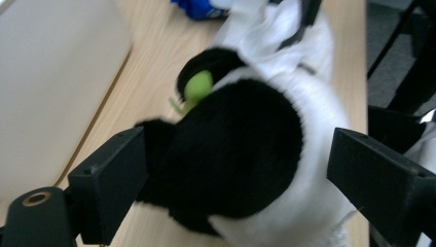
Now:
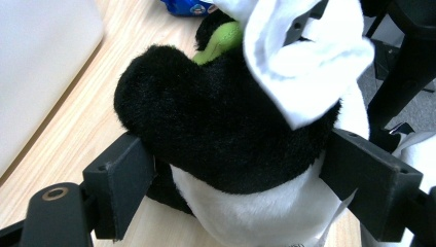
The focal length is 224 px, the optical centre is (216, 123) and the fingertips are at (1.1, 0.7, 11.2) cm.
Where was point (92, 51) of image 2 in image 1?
[122, 62]
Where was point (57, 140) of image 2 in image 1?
[100, 141]
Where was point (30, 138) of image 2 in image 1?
[80, 140]
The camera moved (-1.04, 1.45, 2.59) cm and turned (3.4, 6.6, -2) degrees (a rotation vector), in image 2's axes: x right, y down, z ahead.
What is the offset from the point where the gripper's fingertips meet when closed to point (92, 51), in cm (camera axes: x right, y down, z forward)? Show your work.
Match in image 1: (122, 62)
Lens distortion: small
With the camera's turn undone = (122, 62) rotated by (-3.4, -6.6, 2) degrees = (94, 69)
Disparity in y = 69 - 51 = 18 px
Pixels from centre = 69 - 123 = -54 px
Depth = (focal length * move down - pixels from centre * move ahead) / disparity = (224 * 1.45 - (-54) * 2.59) / 18 = (324.8 - (-139.86)) / 18 = 464.66 / 18 = 25.8 cm
Right of the camera: about -14.6 cm
Down from the camera: about -8.3 cm
From the fingertips = (right, down, depth) - fingertips = (-14.6, -8.3, 25.8) - (1.1, 0.7, 11.2) = (-15.7, -9.0, 14.6) cm
Would the fingertips close on that exact spot? no
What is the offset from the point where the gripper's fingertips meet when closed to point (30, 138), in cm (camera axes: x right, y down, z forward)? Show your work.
Match in image 1: (80, 140)
Lens distortion: small
With the camera's turn undone = (80, 140) rotated by (-3.4, -6.6, 2) degrees = (40, 150)
Disparity in y = 150 - 138 = 12 px
Pixels from centre = 150 - 123 = 27 px
Depth = (focal length * move down - pixels from centre * move ahead) / disparity = (224 * 1.45 - 27 * 2.59) / 12 = (324.8 - 69.93) / 12 = 254.87 / 12 = 21.2 cm
Right of the camera: about -17.9 cm
Down from the camera: about 1.5 cm
From the fingertips = (right, down, depth) - fingertips = (-17.9, 1.5, 21.2) - (1.1, 0.7, 11.2) = (-19.0, 0.8, 10.0) cm
Would the fingertips close on that exact spot? no
